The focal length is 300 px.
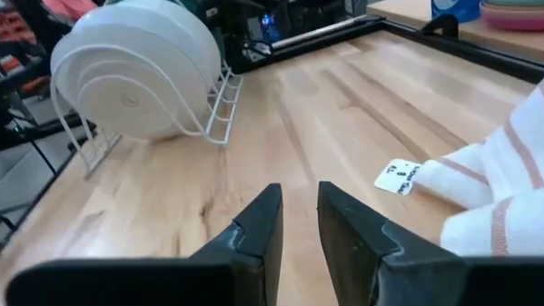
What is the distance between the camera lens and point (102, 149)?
0.54 metres

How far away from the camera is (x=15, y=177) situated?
8.379ft

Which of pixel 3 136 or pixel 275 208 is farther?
pixel 3 136

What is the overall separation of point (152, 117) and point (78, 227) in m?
0.18

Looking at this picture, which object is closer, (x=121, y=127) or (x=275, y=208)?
(x=275, y=208)

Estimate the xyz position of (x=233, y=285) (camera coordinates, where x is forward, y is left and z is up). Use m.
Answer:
(0.034, 0.004, -0.015)

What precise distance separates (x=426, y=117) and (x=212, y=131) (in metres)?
0.32

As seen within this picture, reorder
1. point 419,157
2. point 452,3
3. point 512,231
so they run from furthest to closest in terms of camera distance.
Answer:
point 452,3 → point 419,157 → point 512,231

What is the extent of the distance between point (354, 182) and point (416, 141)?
0.311 ft

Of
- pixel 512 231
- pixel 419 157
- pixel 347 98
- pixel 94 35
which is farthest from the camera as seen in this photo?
pixel 347 98

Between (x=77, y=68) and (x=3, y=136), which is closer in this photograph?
(x=77, y=68)

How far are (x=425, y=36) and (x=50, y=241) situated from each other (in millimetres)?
683

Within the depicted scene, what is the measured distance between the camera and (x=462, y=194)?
0.23m

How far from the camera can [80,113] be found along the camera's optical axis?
0.45m

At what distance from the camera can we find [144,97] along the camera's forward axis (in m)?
0.43

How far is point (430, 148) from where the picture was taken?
32.3 centimetres

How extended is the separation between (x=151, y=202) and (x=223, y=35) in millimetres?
439

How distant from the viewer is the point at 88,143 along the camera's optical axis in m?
0.58

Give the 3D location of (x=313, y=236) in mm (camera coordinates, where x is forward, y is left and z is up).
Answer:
(268, -38, -76)

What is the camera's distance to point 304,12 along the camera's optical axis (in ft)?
8.79

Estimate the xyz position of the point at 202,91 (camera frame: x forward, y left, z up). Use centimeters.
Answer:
(45.3, 10.7, 9.5)

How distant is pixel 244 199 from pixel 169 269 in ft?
0.99

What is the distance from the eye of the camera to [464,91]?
39.6 centimetres
